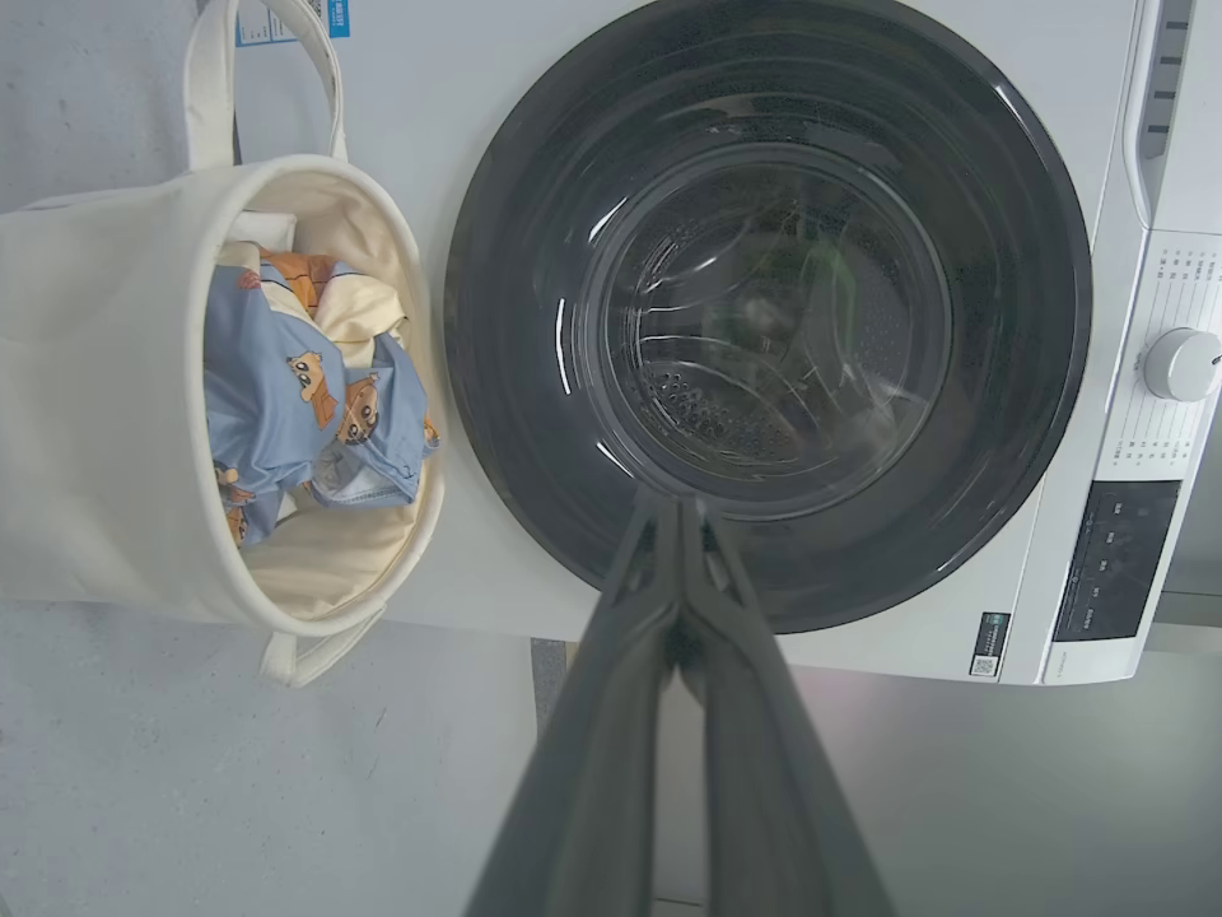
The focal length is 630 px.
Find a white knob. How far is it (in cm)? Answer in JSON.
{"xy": [1183, 363], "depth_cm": 45.4}
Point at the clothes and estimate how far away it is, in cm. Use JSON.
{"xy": [292, 395], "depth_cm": 34.7}
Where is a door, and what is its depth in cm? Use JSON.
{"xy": [763, 306], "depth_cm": 51.7}
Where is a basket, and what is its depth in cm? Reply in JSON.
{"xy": [51, 383], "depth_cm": 31.5}
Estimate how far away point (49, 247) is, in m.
0.31
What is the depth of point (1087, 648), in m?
0.55
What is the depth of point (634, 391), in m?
0.55
